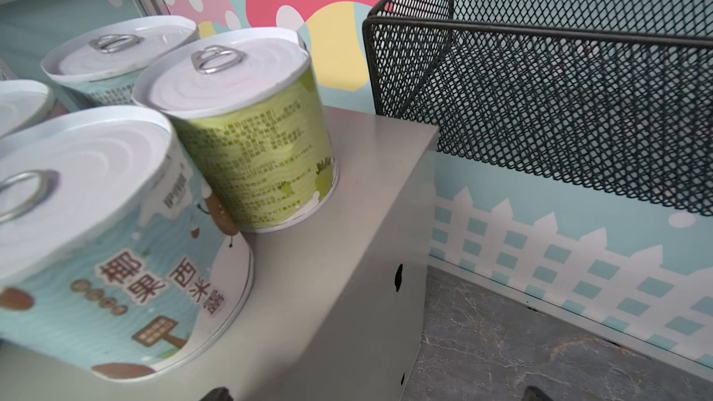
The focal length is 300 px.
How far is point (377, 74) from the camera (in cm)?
19.4
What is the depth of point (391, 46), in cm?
17.8
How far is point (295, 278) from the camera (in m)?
0.133
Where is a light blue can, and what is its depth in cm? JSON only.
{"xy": [110, 277], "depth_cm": 7.8}
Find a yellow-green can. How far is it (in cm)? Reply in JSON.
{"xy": [232, 87], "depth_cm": 11.6}
